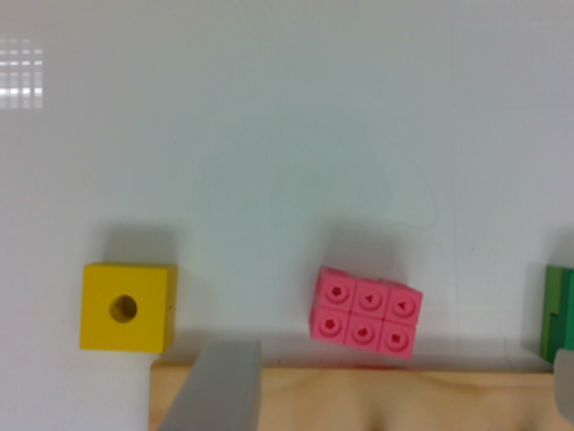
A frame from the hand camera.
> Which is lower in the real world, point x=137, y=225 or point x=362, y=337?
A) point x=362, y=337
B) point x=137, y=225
B
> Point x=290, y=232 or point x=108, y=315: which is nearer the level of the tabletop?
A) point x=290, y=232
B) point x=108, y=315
A
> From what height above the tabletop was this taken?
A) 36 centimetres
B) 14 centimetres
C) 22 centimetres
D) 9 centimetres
A
